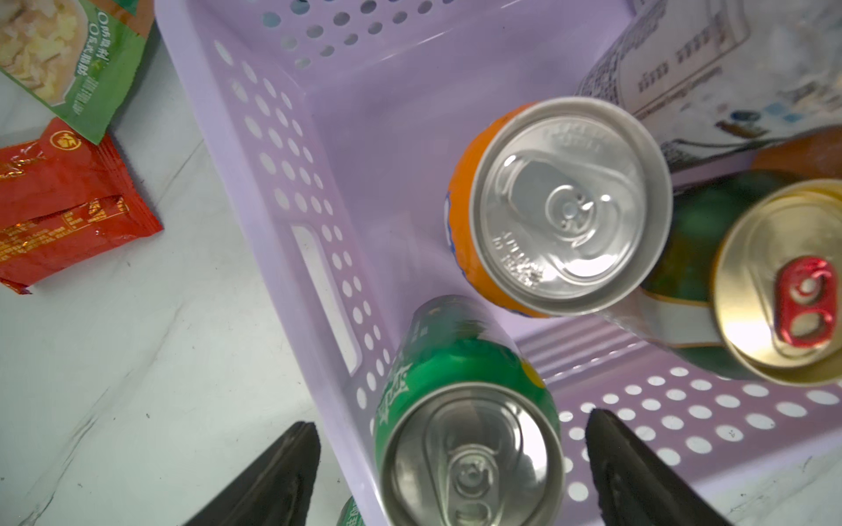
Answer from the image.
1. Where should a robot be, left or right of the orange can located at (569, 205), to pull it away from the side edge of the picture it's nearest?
Left
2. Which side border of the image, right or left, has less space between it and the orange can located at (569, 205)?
Right
